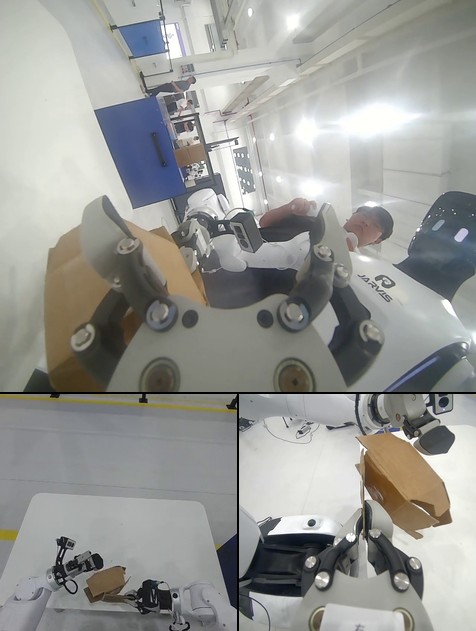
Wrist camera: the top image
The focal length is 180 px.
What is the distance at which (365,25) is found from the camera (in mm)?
3585

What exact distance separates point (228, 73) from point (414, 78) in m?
4.85

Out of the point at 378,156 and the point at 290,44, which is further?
the point at 290,44

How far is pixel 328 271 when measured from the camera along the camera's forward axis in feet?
0.25

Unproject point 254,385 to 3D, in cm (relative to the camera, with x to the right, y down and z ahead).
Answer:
(0.6, 5.1, 4.5)

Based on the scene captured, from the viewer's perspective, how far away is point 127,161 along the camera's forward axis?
695 mm

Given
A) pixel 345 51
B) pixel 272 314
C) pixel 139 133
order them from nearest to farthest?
pixel 272 314 < pixel 139 133 < pixel 345 51

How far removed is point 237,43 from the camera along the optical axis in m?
6.03

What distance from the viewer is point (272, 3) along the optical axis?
450.7 centimetres

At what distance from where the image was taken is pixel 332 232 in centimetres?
9.4

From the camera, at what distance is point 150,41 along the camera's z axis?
13.189 feet

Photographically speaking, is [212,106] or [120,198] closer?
[120,198]

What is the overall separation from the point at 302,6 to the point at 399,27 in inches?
90.81

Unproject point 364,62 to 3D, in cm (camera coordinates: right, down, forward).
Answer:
(343.9, -346.5, 428.8)

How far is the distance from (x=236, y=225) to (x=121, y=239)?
0.23 metres

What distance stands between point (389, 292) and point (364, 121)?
586.0cm

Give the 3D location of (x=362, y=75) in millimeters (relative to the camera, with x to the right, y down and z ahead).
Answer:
(3462, -3156, 4404)

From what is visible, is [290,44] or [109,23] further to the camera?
[290,44]

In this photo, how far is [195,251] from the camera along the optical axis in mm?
291

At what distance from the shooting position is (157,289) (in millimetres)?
70

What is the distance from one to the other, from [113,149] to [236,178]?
24.371ft

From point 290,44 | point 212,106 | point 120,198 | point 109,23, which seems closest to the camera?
point 120,198

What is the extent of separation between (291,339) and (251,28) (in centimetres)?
789.3
